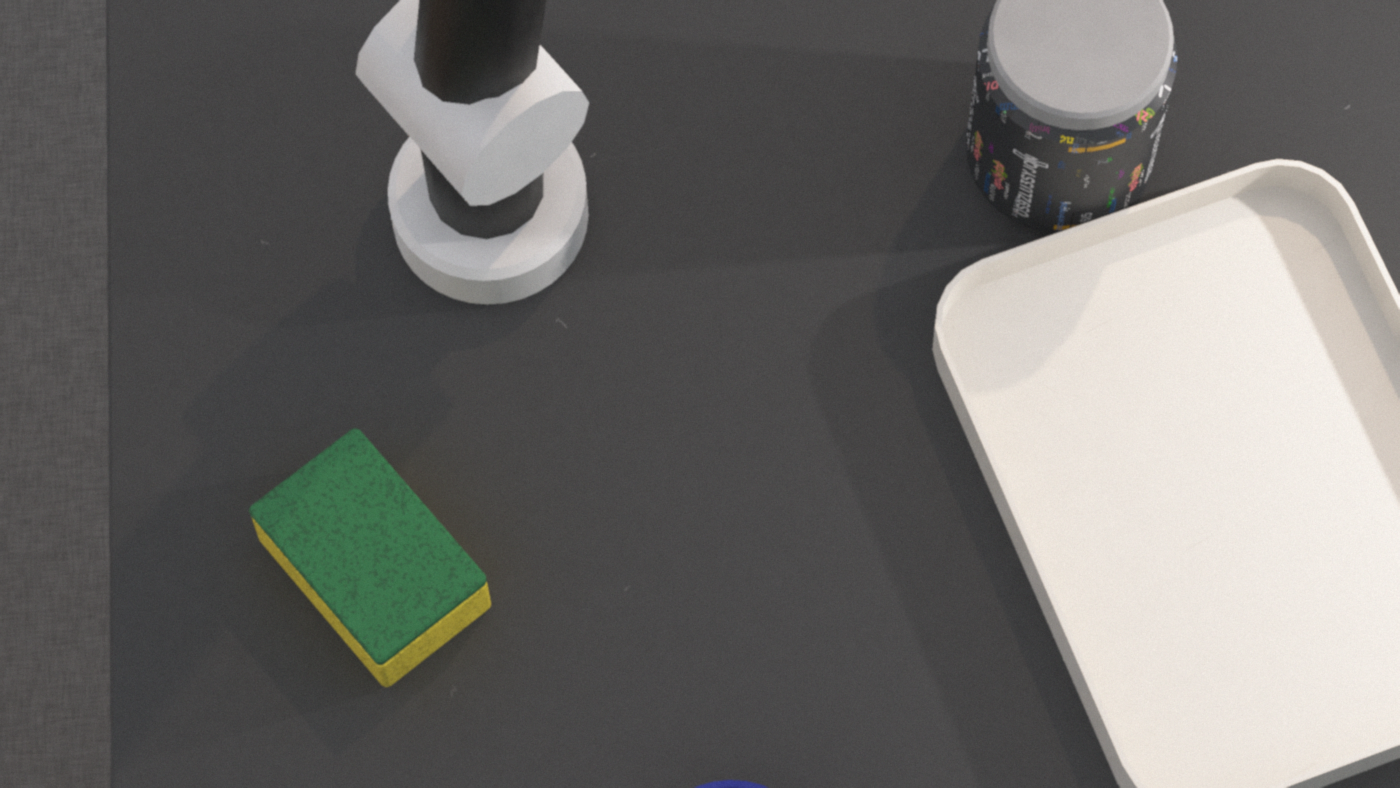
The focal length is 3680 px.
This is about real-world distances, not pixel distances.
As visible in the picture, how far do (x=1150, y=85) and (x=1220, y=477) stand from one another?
7.35 inches

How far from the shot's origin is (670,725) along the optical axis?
5.369 feet

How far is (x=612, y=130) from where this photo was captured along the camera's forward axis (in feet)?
5.73

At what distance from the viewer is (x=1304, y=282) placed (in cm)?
171.1

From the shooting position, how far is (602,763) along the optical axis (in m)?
1.63

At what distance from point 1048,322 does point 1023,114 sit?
118 millimetres

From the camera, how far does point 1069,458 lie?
167.9 centimetres

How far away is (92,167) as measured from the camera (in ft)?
8.67

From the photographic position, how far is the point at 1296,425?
168.5cm

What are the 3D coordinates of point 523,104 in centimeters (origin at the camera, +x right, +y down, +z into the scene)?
(-7.5, -12.3, 156.5)

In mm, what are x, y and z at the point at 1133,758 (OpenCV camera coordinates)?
(191, 161, 1626)

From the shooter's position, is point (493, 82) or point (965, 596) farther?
point (965, 596)

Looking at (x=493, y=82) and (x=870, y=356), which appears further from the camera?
(x=870, y=356)

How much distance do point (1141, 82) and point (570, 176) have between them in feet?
0.88

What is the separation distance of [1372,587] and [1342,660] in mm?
38

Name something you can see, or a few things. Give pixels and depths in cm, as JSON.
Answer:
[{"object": "sponge", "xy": [371, 557], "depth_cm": 162.7}]

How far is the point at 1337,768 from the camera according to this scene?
1.60 m

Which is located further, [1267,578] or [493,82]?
[1267,578]
